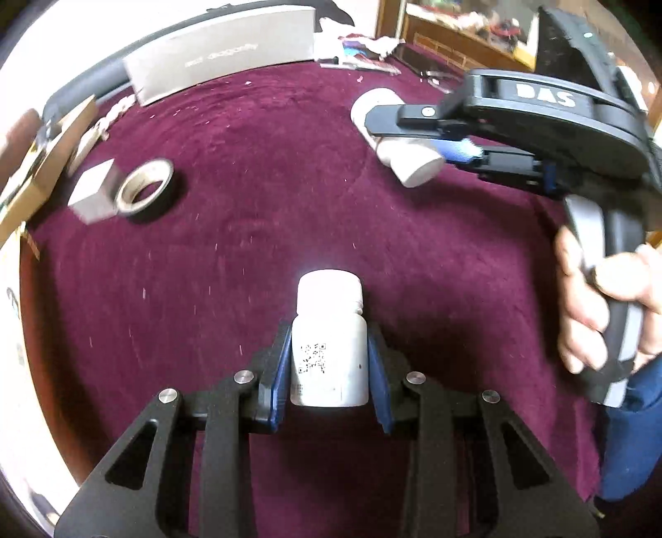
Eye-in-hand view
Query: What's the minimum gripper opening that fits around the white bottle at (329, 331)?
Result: 3.1 cm
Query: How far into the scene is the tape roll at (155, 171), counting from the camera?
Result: 16.8 cm
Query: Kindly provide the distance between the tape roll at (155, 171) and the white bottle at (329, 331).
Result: 19.5 cm
